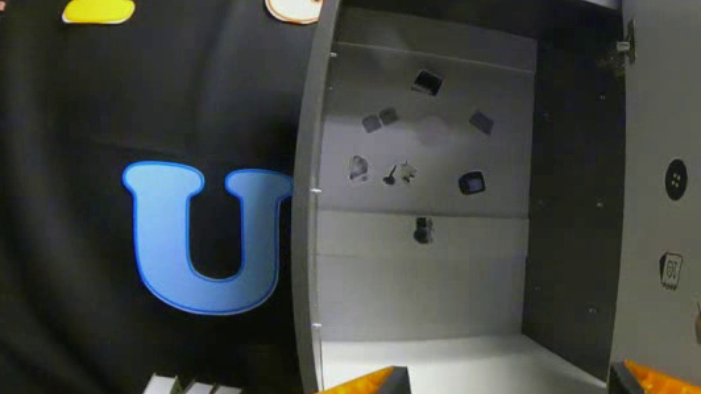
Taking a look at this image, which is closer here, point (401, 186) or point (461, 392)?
point (461, 392)

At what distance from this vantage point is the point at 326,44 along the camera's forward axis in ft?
1.262

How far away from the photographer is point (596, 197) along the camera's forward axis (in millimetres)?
481

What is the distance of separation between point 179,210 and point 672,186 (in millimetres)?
784

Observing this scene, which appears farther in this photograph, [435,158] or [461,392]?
[435,158]

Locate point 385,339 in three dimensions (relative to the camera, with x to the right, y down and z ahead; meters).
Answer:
(0.044, 0.269, 0.677)

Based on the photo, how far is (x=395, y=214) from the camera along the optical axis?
0.680 metres

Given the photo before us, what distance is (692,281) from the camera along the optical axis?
287 mm

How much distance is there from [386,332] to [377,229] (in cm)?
19.7

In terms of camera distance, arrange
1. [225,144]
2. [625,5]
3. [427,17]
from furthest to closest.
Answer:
[225,144] > [427,17] > [625,5]

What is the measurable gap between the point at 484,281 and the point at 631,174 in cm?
35.8

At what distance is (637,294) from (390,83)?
1.716ft

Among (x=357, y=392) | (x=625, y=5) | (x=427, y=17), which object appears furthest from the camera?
(x=427, y=17)

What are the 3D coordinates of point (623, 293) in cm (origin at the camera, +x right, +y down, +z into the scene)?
(30.1, 13.4, 39.7)

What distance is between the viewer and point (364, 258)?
0.674 metres

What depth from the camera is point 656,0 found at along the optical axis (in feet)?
1.109

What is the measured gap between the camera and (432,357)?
0.581 metres

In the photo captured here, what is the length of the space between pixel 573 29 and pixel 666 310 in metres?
0.500

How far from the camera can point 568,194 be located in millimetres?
553

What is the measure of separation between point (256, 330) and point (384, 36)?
2.169 feet

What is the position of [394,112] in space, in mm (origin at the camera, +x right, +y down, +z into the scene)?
(69, -157, 685)

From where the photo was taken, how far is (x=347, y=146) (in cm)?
68.3

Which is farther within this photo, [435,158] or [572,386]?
[435,158]
